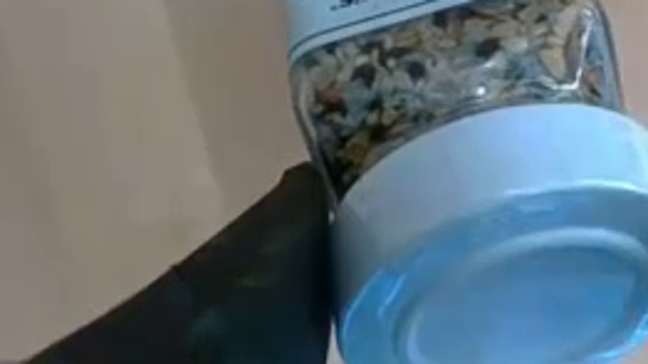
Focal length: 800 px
- How much farther from the camera is the spot at pixel (48, 137) than the white lid at pixel (518, 261) (centimetres)? Just the number.
= 15.8
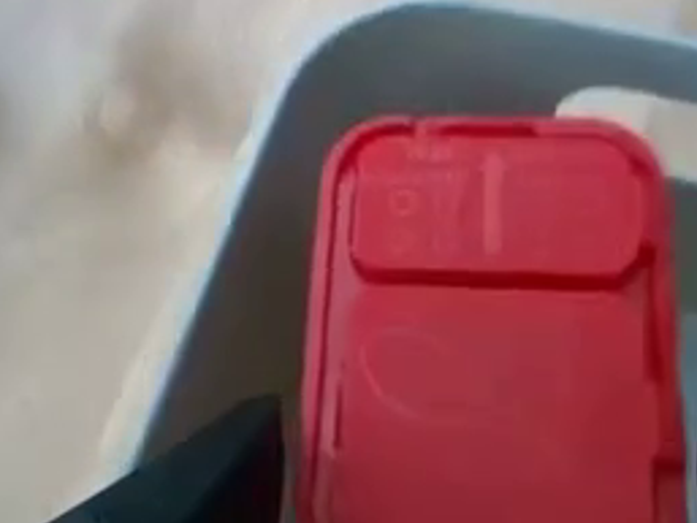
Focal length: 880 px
- How much farther from the camera is the spot at pixel (231, 372) than the spot at pixel (494, 475) (centimetres)? Just the number.
= 3.0
